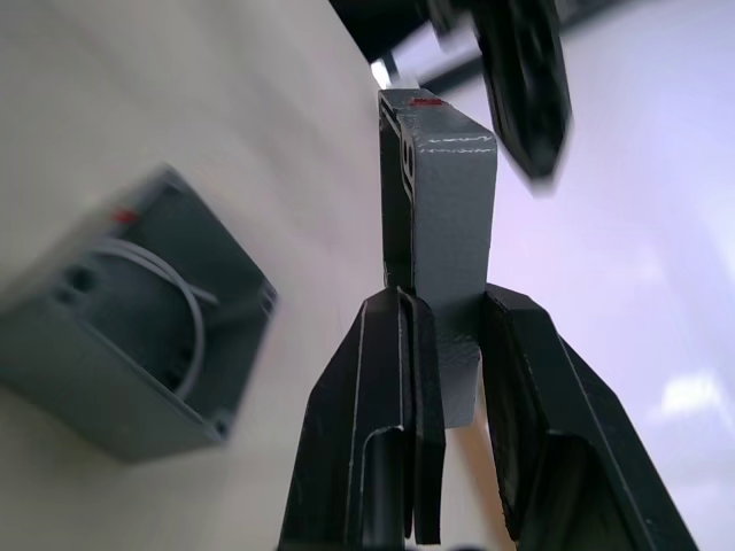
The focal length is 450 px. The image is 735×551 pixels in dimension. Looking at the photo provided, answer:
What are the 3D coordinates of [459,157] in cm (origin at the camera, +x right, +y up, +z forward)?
(1.6, 2.1, 8.1)

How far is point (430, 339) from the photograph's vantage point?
7.4 centimetres

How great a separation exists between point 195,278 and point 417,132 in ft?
0.479

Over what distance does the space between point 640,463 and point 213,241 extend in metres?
0.177

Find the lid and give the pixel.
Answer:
(442, 231)

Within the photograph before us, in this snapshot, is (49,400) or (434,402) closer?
(434,402)

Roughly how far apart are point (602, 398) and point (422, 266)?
0.125 ft

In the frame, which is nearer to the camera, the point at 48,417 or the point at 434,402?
the point at 434,402

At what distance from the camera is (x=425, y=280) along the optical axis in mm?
88

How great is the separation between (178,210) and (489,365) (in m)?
0.151

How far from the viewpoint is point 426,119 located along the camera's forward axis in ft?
0.317

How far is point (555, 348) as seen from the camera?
0.071 m

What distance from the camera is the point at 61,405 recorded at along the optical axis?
132 mm

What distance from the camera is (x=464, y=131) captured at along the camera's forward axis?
8.4cm

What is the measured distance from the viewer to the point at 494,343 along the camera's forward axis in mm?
82

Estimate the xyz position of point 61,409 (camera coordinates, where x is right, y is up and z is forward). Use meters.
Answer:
(-0.092, -0.041, 0.133)

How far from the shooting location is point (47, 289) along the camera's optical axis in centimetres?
11.6

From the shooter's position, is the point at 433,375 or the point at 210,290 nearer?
the point at 433,375

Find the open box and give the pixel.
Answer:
(128, 310)
